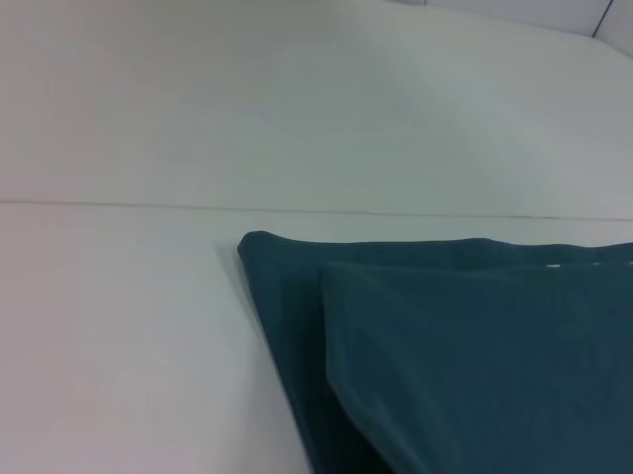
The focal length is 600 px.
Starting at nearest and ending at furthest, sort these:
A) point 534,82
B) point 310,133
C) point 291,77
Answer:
point 310,133 < point 291,77 < point 534,82

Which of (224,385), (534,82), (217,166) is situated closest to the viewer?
(224,385)

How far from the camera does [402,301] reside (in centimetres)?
33.5

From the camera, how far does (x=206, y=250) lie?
34.6 cm

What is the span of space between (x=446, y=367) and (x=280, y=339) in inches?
3.38

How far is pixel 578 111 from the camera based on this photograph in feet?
2.476

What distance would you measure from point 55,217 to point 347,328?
17.2cm

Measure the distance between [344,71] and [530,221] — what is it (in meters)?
0.273

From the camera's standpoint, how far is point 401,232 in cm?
41.4

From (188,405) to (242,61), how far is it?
416 millimetres

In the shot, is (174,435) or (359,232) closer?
(174,435)

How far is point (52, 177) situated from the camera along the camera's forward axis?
36.3 cm

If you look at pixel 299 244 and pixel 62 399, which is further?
pixel 299 244

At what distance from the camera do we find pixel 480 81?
2.447 ft

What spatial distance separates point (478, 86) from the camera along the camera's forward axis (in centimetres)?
72.8

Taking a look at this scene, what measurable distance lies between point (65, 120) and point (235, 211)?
0.462 feet

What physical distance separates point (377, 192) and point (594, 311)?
0.552ft

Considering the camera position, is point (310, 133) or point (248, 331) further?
point (310, 133)

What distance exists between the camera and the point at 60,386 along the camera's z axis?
25.0cm

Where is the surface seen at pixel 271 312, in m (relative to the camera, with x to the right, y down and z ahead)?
(-0.020, 0.037, 0.312)

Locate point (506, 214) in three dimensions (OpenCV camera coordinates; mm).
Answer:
(155, -21, 478)

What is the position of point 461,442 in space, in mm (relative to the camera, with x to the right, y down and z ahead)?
(68, 91, 273)

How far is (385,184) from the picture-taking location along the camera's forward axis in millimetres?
466
